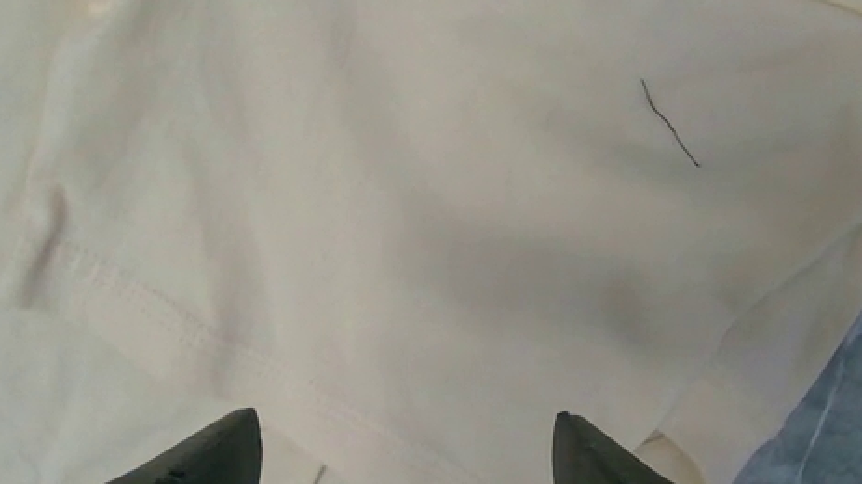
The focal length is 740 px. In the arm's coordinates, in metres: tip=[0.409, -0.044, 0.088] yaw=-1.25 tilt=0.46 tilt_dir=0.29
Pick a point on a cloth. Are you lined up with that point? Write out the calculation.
Cloth: pixel (334, 155)
Going straight down, the gripper lands at: (410, 298)
Offset right in the image ≈ -0.021 m
Offset up in the image ≈ 0.042 m
Image right, in the arm's axes = (cos(yaw), sin(yaw)) = (cos(-1.25), sin(-1.25)) = (0.315, -0.949)
Image up, in the arm's axes = (-sin(yaw), cos(yaw)) = (0.949, 0.315)
Move = offset right · image right + offset up · image up = -0.021 · (0.315, -0.949) + 0.042 · (0.949, 0.315) = (0.033, 0.033) m
New position = tip + move = (0.409, -0.044) + (0.033, 0.033) = (0.442, -0.011) m
Length of the move = √(0.033² + 0.033²) = 0.047 m
Lined up (within 0.02 m)? 0.047 ≥ 0.02, so no
